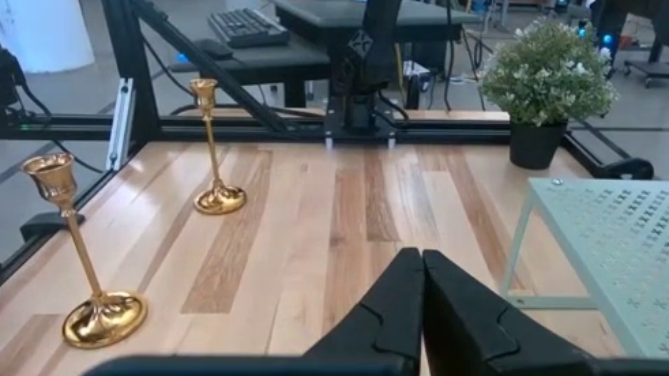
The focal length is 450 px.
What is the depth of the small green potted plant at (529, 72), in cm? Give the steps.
Real span ≈ 14.1 cm
Opposite edges: (502, 43), (571, 117)
Span in the image = √((571 − 502)² + (117 − 43)²) = 101 px
Depth = focal length × real span / span in the image = 450 × 14.1 / 101 = 62.8 cm
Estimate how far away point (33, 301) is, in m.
0.406
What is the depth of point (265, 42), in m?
1.071
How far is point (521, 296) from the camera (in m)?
0.434
